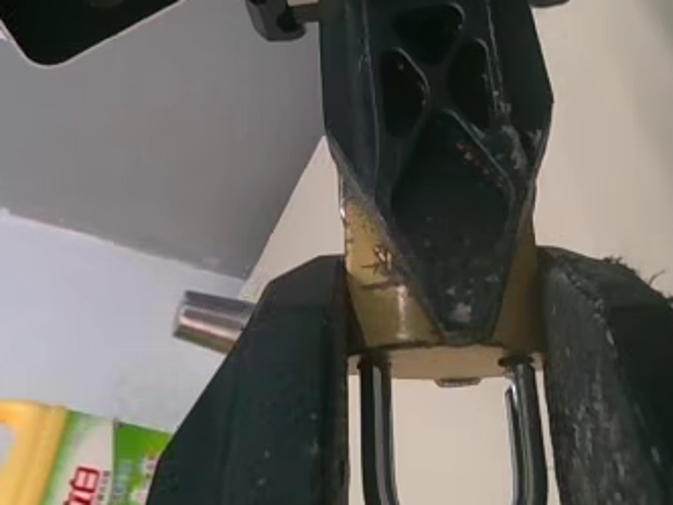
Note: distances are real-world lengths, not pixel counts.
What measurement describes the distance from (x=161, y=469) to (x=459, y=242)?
0.131 feet

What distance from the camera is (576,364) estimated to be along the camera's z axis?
0.081m

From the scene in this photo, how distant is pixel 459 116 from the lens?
0.305ft

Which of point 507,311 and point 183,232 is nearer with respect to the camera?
point 507,311

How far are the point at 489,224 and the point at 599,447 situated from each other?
2.7cm

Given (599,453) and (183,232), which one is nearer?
(599,453)

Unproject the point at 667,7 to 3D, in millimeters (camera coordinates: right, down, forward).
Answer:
(111, -82, 257)

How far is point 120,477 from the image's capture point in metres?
0.592

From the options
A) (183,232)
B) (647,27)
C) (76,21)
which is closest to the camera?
(76,21)

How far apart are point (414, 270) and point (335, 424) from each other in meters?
0.025

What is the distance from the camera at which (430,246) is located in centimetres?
8.9

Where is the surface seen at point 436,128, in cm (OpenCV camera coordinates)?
(1.2, -1.5, 9.3)

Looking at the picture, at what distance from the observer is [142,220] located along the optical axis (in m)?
0.813

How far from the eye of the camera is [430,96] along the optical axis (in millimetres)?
94

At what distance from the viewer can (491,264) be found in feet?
0.290

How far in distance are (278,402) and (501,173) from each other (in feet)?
0.125

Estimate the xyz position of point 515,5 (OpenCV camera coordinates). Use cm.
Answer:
(2.3, -3.2, 10.1)

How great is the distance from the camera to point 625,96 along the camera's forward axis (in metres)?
0.268

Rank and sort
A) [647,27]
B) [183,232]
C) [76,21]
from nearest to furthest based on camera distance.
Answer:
1. [76,21]
2. [647,27]
3. [183,232]

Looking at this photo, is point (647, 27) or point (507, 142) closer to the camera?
point (507, 142)

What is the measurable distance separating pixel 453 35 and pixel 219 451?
2.35 inches

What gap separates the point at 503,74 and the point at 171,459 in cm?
5.8

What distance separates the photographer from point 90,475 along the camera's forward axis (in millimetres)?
585
